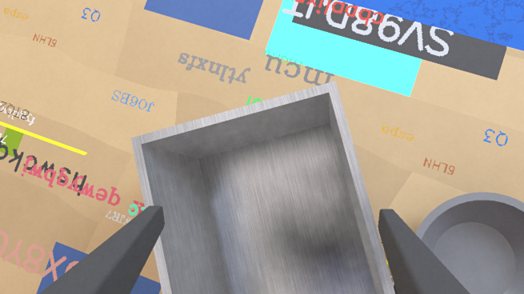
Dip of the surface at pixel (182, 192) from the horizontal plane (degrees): 90
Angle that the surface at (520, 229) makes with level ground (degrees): 51
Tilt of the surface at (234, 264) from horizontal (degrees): 0
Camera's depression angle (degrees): 78
